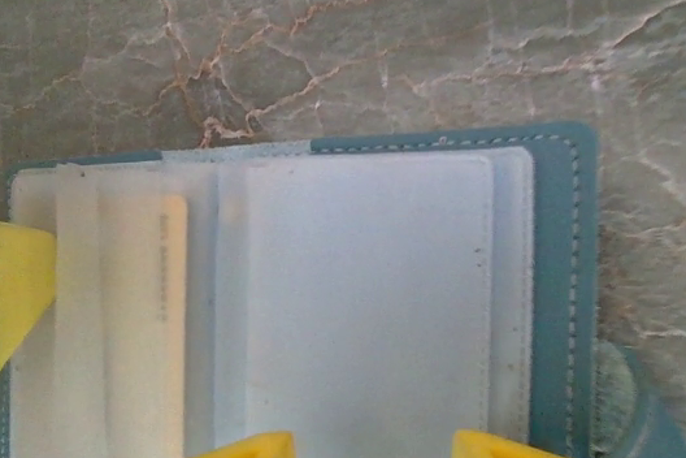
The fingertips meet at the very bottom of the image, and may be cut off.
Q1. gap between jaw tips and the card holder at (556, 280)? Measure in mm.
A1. 48

